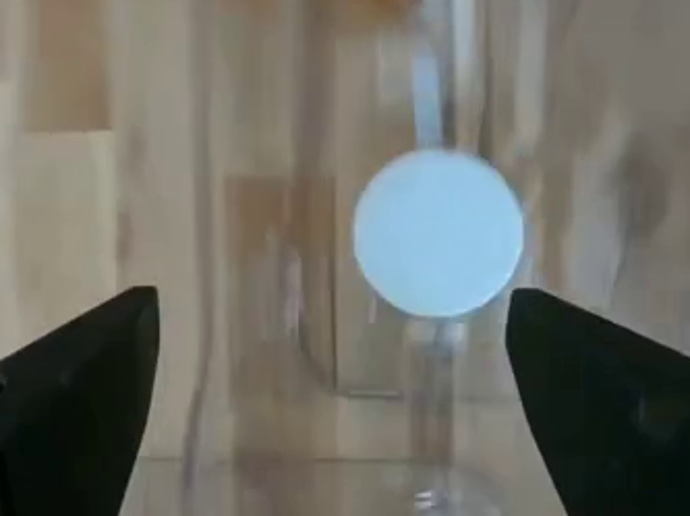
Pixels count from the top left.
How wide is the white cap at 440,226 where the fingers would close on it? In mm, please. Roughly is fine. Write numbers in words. Forty-three millimetres.
